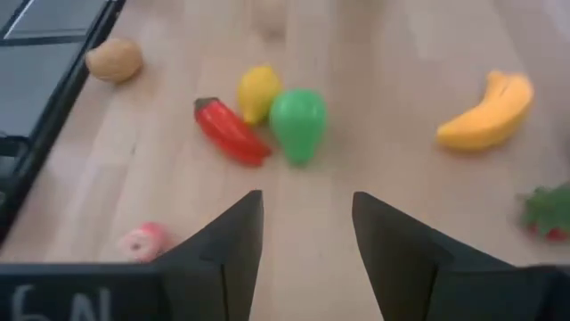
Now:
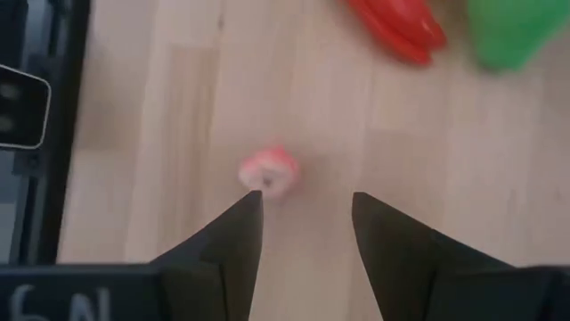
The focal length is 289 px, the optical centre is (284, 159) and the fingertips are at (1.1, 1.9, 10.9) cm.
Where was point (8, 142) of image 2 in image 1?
out of view
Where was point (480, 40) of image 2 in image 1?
[287, 146]
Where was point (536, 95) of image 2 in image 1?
[328, 178]
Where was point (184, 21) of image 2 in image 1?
[110, 150]
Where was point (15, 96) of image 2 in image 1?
out of view
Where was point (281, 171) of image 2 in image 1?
[147, 237]
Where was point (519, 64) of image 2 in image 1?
[310, 156]
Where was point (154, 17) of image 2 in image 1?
[92, 149]
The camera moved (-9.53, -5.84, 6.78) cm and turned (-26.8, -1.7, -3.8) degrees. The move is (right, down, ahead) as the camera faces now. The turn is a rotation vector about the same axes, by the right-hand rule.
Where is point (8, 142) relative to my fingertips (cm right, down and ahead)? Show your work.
Same point in image 1: out of view, so can't triangulate
Depth by eye ≈ 15.5 cm
Right of the camera ≈ -15.0 cm
Down from the camera ≈ -0.9 cm
From the fingertips = (right, down, depth) − fingertips = (-15.0, -0.9, 15.5) − (1.1, 1.9, 10.9) = (-16.1, -2.8, 4.6) cm
Between the fingers? no
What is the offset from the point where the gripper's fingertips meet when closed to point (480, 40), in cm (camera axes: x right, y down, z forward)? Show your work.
Same point in image 1: (287, 146)
Lens distortion: small
With the camera's turn undone = (287, 146) rotated by (26.8, 1.7, 3.8) degrees = (303, -3)
Parallax in x = 303 − 480 = -177 px
Pixels from centre = 303 − 284 = 19 px
Depth = (focal length × move right − pixels from centre × move ahead) / parallax = (289 × (-9.53) − 19 × 6.78) / (-177) = (-2754.17 − 128.82) / (-177) = -2882.99 / (-177) = 16.3 cm
Right of the camera ≈ 11.2 cm
Down from the camera ≈ -6.8 cm
From the fingertips = (right, down, depth) − fingertips = (11.2, -6.8, 16.3) − (1.1, 1.9, 10.9) = (10.1, -8.7, 5.4) cm
Between the fingers? no
